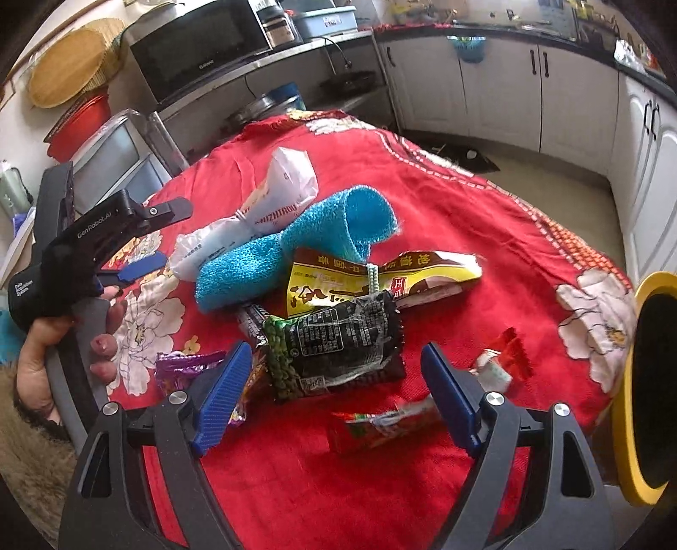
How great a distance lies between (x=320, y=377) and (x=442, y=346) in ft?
0.227

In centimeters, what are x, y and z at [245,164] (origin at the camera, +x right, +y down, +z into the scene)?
(-16.2, -20.1, 41.0)

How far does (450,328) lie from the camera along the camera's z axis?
0.138 meters

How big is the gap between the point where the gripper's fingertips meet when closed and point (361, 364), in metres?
0.014

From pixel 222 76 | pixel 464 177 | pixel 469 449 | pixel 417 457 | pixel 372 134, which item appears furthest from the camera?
pixel 222 76

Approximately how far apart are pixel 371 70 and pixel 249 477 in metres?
1.660

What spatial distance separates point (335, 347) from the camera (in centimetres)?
12.6

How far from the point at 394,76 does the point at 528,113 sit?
749 millimetres

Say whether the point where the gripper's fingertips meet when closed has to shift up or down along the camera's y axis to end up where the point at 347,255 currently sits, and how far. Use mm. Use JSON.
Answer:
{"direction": "up", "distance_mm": 50}

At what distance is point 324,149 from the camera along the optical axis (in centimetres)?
31.6

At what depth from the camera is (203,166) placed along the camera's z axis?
0.478m

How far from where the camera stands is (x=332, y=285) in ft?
0.517

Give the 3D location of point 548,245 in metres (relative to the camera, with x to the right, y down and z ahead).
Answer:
(0.163, -0.025, 0.150)

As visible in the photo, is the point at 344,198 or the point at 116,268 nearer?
the point at 344,198

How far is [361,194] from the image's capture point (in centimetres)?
16.4

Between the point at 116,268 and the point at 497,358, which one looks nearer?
the point at 497,358

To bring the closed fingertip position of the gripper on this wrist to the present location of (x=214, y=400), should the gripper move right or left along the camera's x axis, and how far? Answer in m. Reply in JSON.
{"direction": "left", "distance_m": 0.043}

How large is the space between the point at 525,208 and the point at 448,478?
0.216 m

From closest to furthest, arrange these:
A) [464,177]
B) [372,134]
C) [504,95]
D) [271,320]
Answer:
[271,320] < [464,177] < [372,134] < [504,95]

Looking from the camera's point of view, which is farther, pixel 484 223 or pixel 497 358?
pixel 484 223

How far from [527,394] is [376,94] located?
1.476m

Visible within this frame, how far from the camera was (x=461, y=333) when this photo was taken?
134 mm

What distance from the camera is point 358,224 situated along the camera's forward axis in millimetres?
176

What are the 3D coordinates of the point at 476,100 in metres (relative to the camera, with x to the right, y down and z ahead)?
(0.699, -0.892, 0.930)

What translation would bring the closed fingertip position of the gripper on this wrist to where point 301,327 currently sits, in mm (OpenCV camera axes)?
(-19, -12, 1)

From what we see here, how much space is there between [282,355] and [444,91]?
1.460 m

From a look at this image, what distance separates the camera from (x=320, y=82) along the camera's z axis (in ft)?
4.063
